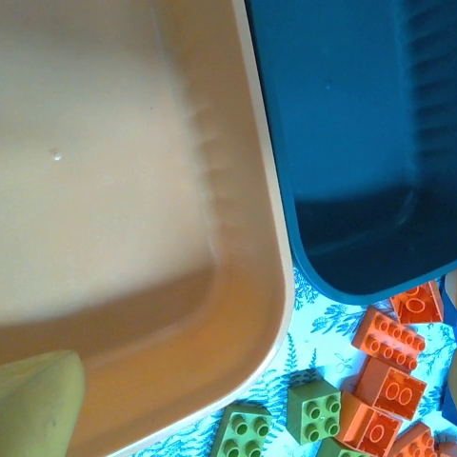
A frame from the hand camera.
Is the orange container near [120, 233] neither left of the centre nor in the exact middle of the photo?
No.
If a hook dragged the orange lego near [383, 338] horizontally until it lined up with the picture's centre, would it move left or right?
Left.
